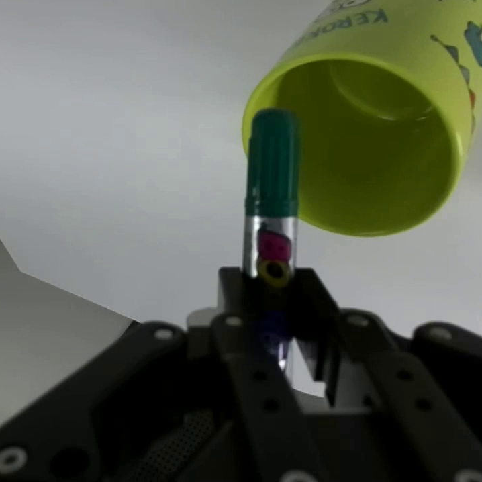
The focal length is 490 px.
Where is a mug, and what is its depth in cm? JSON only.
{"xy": [363, 160], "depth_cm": 25.2}
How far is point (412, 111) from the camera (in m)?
0.258
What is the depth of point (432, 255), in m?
0.330
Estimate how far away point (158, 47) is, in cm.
32.9
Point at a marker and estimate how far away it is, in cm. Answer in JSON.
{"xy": [272, 166], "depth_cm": 15.7}
